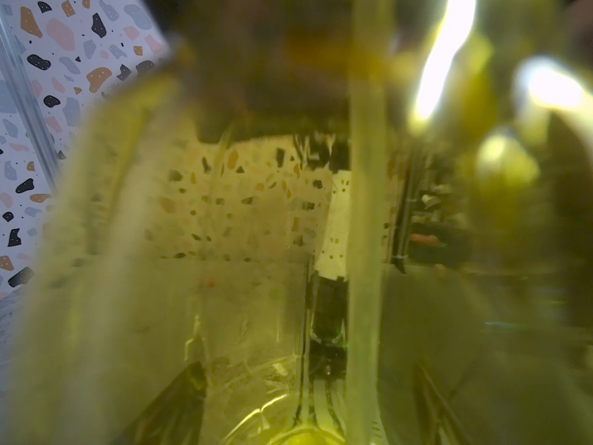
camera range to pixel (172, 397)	75 millimetres
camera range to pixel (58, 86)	672 millimetres
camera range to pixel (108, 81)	667 millimetres
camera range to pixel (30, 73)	663 millimetres
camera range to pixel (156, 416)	67 millimetres
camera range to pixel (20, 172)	682 millimetres
